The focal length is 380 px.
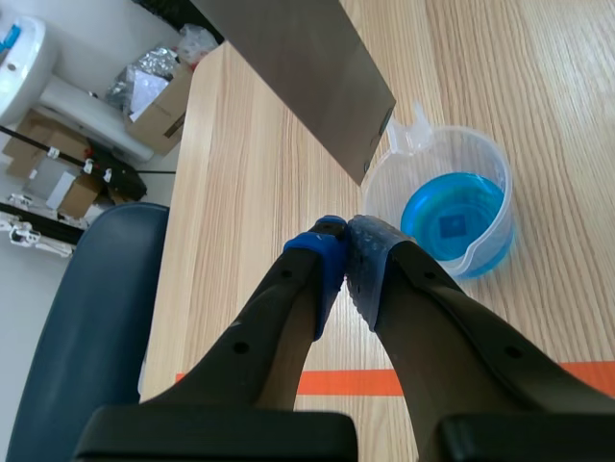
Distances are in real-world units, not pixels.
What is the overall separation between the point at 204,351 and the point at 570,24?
1.528 feet

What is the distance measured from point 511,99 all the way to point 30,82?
206.8 cm

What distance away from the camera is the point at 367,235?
115 millimetres

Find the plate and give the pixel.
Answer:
[299, 67]

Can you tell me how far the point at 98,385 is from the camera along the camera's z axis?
50.2cm

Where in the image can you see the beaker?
(452, 217)

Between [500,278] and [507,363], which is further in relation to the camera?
[500,278]

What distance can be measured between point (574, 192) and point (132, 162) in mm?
2392

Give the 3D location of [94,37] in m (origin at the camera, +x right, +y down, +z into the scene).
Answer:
(-1.113, -1.035, 1.926)

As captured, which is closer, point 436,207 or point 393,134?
point 393,134

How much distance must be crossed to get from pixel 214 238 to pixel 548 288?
0.361 m

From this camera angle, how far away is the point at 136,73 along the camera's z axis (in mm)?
1974

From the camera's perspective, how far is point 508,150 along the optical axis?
30.4cm

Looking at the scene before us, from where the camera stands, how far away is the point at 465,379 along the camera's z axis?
2.73 inches

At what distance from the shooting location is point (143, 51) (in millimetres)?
2075

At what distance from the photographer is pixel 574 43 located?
30.2 cm

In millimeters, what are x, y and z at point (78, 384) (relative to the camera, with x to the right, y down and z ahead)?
(-305, 193, 491)

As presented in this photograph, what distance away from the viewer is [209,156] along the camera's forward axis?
0.546 m

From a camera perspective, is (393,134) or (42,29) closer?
(393,134)
